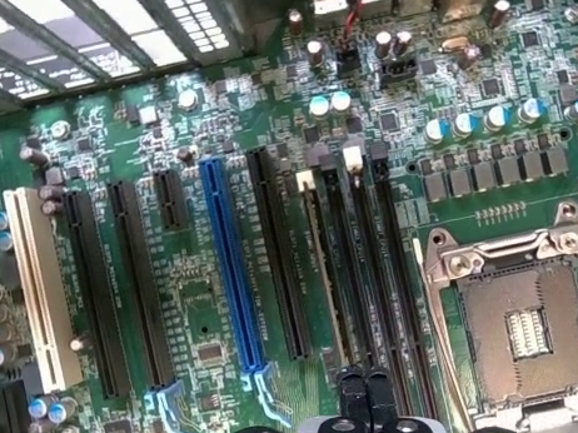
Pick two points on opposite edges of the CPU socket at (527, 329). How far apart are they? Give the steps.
True size ≈ 8.1 cm
Edges: (509, 236), (548, 428)
Apparent size = sqrt((548 - 509)^2 + (428 - 236)^2) = 196 px
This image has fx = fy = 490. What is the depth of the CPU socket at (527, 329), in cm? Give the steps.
Depth = focal length * true size / apparent size = 490 * 8.1 / 196 = 20.2 cm
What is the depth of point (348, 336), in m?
0.210
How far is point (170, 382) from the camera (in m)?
0.209
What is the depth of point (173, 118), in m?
0.216
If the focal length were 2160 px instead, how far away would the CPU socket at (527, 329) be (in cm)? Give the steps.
Depth = focal length * true size / apparent size = 2160 * 8.1 / 196 = 89.3 cm
